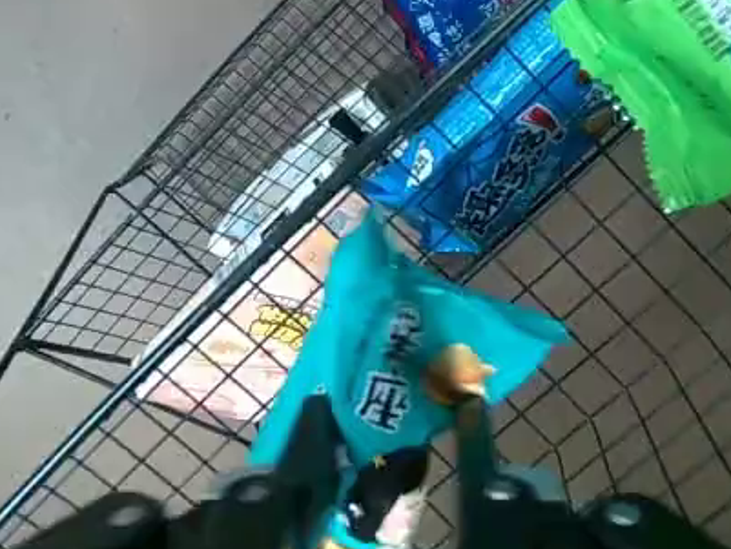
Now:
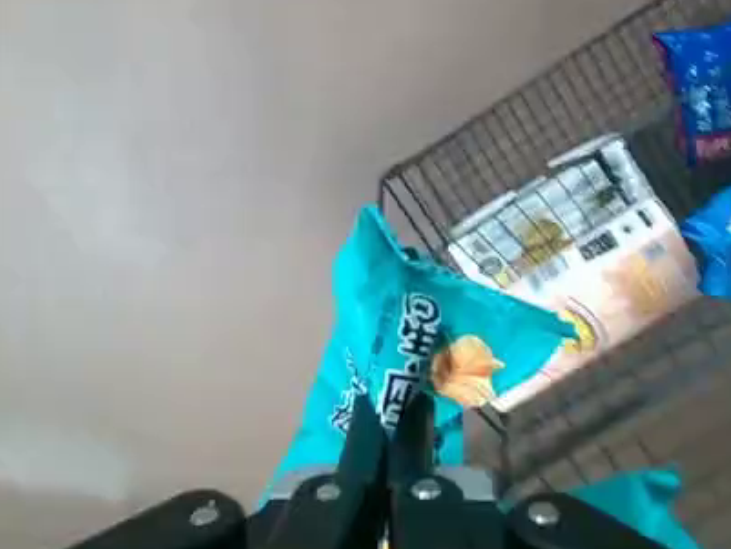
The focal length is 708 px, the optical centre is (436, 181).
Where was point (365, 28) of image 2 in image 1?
[67, 22]
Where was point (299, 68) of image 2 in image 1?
[9, 81]
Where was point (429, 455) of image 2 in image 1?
on the gripper
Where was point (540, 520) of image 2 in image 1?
on the gripper
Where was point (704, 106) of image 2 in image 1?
[436, 36]
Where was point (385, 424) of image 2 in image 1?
on the gripper
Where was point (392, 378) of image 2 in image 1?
moved
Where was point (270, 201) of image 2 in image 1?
[23, 233]
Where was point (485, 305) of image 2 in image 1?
moved
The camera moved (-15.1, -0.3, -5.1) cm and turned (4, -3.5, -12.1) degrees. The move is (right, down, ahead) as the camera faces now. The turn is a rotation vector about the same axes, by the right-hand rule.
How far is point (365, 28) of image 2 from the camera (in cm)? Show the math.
Match in image 1: (67, 22)
Lens distortion: small
Corrected for the turn = (67, 22) rotated by (-4, 3.5, 12.1) degrees = (160, 11)
Shift in x = 160 - 365 = -205 px
Pixels from centre = 160 - 436 = -276 px
Depth = (focal length * move right - pixels from centre * move ahead) / shift = (708 * (-15.1) - (-276) * (-5.1)) / (-205) = (-10690.8 - 1407.6) / (-205) = -12098.4 / (-205) = 59.0 cm
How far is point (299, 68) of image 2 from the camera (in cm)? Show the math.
Match in image 1: (9, 81)
Lens distortion: small
Corrected for the turn = (9, 81) rotated by (-4, 3.5, 12.1) degrees = (94, 54)
Shift in x = 94 - 299 = -205 px
Pixels from centre = 94 - 436 = -342 px
Depth = (focal length * move right - pixels from centre * move ahead) / shift = (708 * (-15.1) - (-342) * (-5.1)) / (-205) = (-10690.8 - 1744.2) / (-205) = -12435 / (-205) = 60.7 cm
